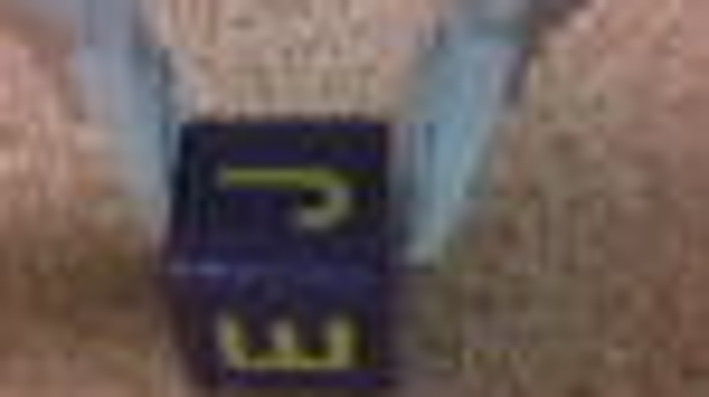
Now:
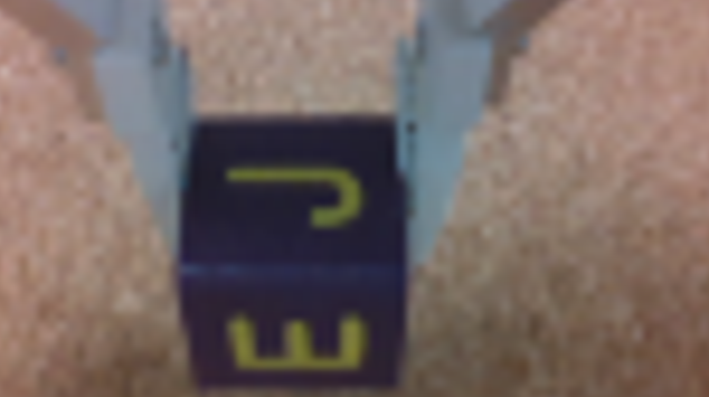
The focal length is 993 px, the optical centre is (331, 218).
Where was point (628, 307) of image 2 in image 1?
[637, 179]
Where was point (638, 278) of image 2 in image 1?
[651, 151]
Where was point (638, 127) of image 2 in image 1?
[672, 0]
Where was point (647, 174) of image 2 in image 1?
[676, 48]
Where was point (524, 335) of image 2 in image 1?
[519, 200]
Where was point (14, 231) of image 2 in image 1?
out of view
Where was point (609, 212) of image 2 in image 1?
[629, 83]
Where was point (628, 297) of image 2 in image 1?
[638, 169]
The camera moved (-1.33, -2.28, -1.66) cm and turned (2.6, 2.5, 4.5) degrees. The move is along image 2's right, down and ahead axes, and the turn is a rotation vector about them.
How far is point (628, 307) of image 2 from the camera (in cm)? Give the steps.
Same point in image 1: (637, 179)
Lens distortion: small
Corrected for the turn = (637, 179) rotated by (-2.6, -2.5, -4.5) degrees = (588, 202)
Parallax in y = 202 - 307 = -105 px
Pixels from centre = 202 - 218 = -16 px
Depth = (focal length * move down - pixels from centre * move ahead) / parallax = (993 * (-2.28) - (-16) * (-1.66)) / (-105) = (-2264.04 - 26.56) / (-105) = -2290.6 / (-105) = 21.8 cm
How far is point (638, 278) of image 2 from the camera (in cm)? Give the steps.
Same point in image 1: (651, 151)
Lens distortion: small
Corrected for the turn = (651, 151) rotated by (-2.6, -2.5, -4.5) degrees = (599, 174)
Parallax in y = 174 - 278 = -104 px
Pixels from centre = 174 - 218 = -44 px
Depth = (focal length * move down - pixels from centre * move ahead) / parallax = (993 * (-2.28) - (-44) * (-1.66)) / (-104) = (-2264.04 - 73.04) / (-104) = -2337.08 / (-104) = 22.5 cm
